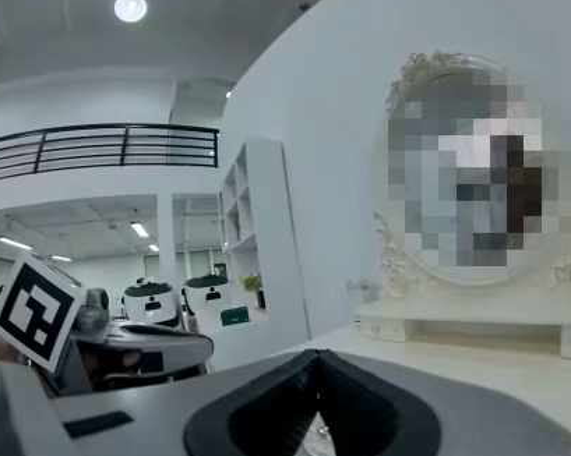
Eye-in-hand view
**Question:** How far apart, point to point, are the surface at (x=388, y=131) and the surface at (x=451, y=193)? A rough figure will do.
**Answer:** roughly 30 cm

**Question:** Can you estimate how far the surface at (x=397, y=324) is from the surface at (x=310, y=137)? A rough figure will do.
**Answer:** roughly 102 cm

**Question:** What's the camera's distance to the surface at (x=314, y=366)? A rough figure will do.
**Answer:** roughly 9 cm

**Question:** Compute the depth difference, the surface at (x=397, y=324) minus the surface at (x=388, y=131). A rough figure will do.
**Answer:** roughly -13 cm

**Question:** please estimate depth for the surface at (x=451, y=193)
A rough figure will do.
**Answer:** roughly 49 cm

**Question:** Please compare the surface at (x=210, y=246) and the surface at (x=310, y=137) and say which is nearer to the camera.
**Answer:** the surface at (x=310, y=137)

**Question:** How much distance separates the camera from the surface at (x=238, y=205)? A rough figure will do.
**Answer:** roughly 157 cm

